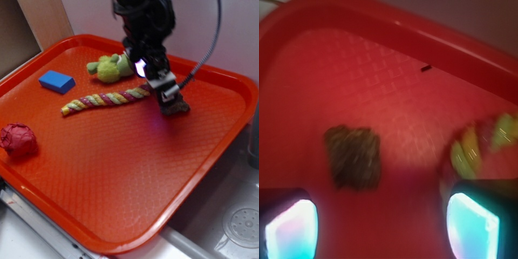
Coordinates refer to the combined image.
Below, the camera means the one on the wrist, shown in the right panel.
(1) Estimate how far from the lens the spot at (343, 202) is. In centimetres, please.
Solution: About 11.5 centimetres.
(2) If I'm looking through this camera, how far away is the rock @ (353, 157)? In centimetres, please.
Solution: About 11.6 centimetres.
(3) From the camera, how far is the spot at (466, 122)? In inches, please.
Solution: About 4.8 inches.
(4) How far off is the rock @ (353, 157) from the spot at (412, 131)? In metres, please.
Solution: About 0.043 metres.
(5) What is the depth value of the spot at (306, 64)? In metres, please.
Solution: About 0.122 metres.
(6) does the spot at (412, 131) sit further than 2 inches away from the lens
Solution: Yep.
